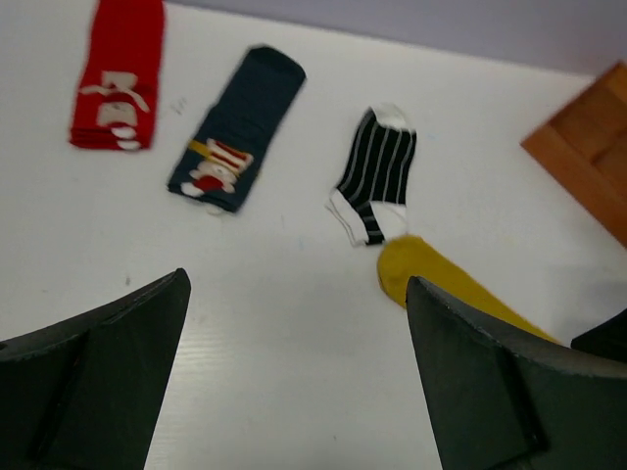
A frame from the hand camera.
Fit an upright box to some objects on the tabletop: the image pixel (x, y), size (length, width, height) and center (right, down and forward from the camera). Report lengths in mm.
1. dark blue sock: [220, 164]; [238, 80, 17]; [-81, -133, 451] mm

